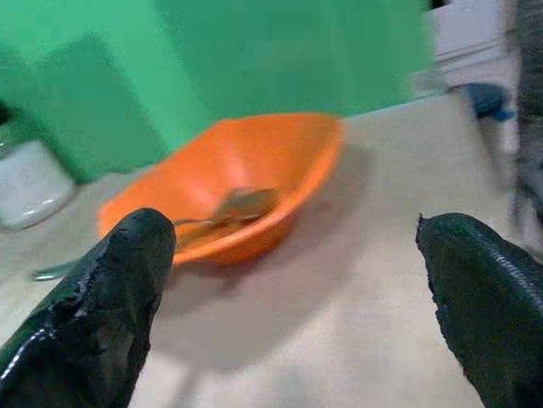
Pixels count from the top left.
**Question:** I'd like the distance from the camera to the spot at pixel (382, 233).
**Answer:** 247 millimeters

**Question:** How far does the spot at pixel (255, 174) sit from the spot at pixel (315, 218)?
**Answer:** 89 millimeters

**Question:** distance the spot at pixel (366, 180) and the spot at pixel (382, 233)
**Answer:** 65 millimeters

**Question:** How far is the spot at pixel (315, 218) from me, looking through this camera?
**Answer:** 289 millimeters

**Question:** How far away from the viewer does the spot at pixel (366, 180) sit?
**Answer:** 299 millimeters

**Question:** Is the spot at pixel (36, 157) further back in the scene than the spot at pixel (453, 282)? Answer yes or no.
**Answer:** Yes

**Question:** From where the camera is, is the spot at pixel (255, 174) the more distant one compared to the spot at pixel (133, 300)? Answer yes or no.
**Answer:** Yes

**Question:** What distance is there between the spot at pixel (133, 300) and the spot at pixel (36, 157)?
**Answer:** 551 millimeters

